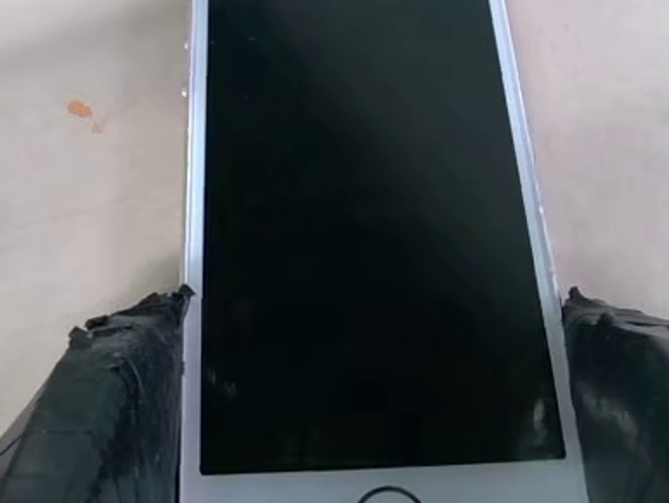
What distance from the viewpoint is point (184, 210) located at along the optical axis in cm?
10.7

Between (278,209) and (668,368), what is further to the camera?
(278,209)

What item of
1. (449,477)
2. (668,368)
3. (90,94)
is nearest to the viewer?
(668,368)

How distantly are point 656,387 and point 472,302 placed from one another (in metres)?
0.033

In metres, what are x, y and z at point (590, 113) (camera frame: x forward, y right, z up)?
(0.131, 0.048, 0.026)

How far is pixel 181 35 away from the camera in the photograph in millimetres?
135

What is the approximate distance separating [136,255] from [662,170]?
95mm

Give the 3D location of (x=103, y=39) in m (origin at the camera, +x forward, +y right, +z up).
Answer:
(0.134, -0.046, 0.042)

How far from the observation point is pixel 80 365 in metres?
0.072

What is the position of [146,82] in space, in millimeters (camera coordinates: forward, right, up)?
(130, -36, 32)

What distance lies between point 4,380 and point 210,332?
37 millimetres

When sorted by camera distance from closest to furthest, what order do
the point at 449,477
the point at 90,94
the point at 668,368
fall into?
1. the point at 668,368
2. the point at 449,477
3. the point at 90,94

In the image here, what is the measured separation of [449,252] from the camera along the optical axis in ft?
0.346

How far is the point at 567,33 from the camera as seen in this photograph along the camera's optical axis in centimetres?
13.8

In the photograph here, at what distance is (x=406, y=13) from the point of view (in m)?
0.127

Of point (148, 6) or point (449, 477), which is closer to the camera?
point (449, 477)

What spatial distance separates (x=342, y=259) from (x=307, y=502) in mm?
36

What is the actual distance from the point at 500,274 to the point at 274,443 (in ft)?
0.137

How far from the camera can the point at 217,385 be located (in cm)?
9.7

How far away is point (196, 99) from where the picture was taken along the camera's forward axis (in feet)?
0.378

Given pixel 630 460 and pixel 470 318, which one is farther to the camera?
pixel 470 318

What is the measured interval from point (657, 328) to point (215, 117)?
0.073m

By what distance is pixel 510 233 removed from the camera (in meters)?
0.108
